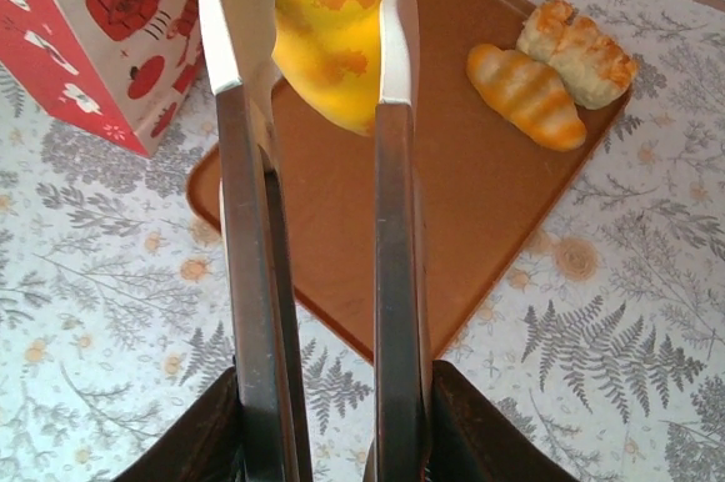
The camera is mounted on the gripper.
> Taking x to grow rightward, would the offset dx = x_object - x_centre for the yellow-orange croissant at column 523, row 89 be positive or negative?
positive
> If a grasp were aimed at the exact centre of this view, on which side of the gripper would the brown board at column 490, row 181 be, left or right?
right
